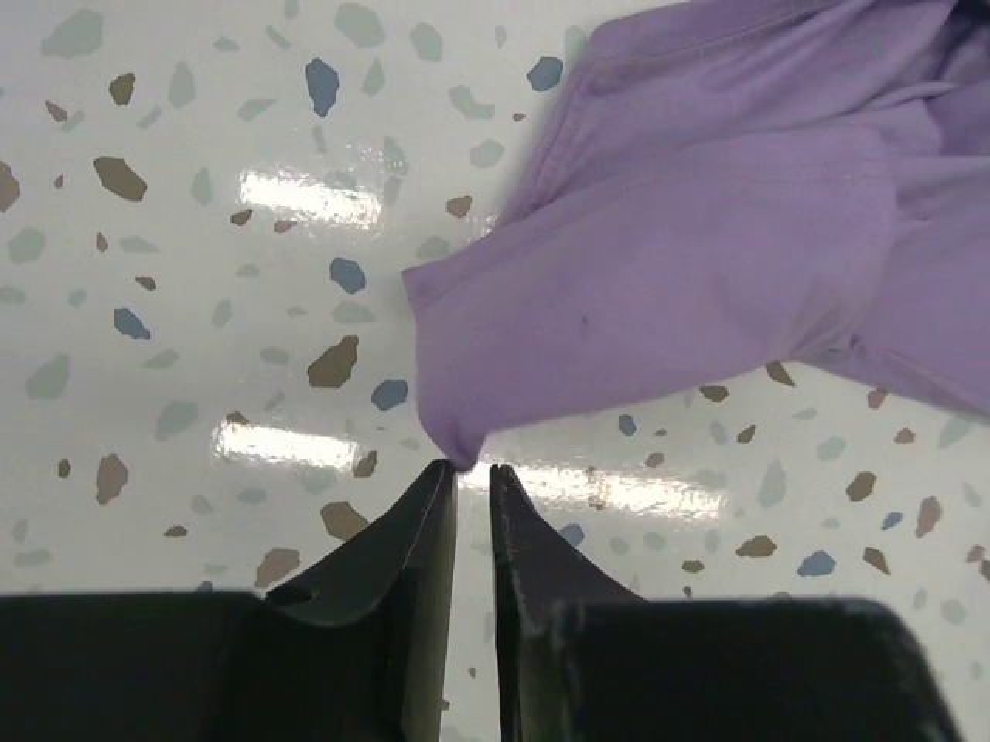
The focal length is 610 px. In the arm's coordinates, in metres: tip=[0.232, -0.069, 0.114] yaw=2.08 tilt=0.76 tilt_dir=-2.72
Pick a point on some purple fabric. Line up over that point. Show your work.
Purple fabric: pixel (754, 189)
Going straight down, the gripper lands at: (461, 418)
Offset right in the picture ≈ 0.111 m
Offset up in the picture ≈ 0.090 m
Picture right, in the arm's axes = (cos(yaw), sin(yaw)) = (cos(2.08), sin(2.08)) = (-0.487, 0.873)
Picture up, in the arm's axes = (-sin(yaw), cos(yaw)) = (-0.873, -0.487)
Move = offset right * picture right + offset up * picture up = 0.111 * (-0.487, 0.873) + 0.090 * (-0.873, -0.487) = (-0.133, 0.053) m
Target = tip + move = (0.232, -0.069) + (-0.133, 0.053) = (0.099, -0.016) m
Length of the move = sqrt((-0.133)^2 + 0.053^2) = 0.143 m
Already lined up (within 0.02 m)? 0.143 >= 0.02, so no
